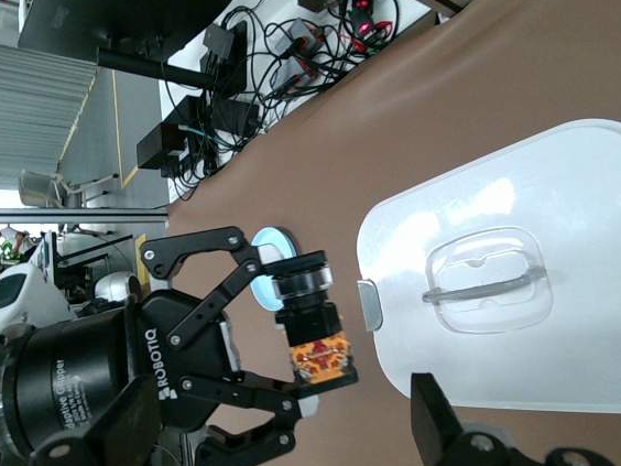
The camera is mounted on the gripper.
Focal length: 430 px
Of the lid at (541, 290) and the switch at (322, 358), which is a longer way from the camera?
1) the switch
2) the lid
2)
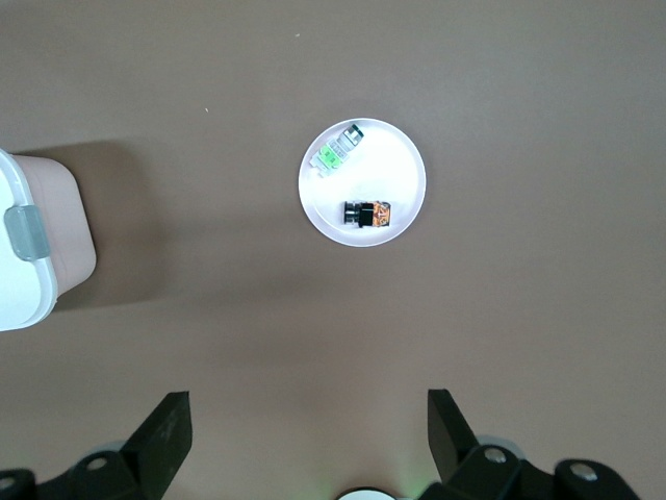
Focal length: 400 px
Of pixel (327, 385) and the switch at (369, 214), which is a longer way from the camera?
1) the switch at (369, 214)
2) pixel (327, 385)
2)
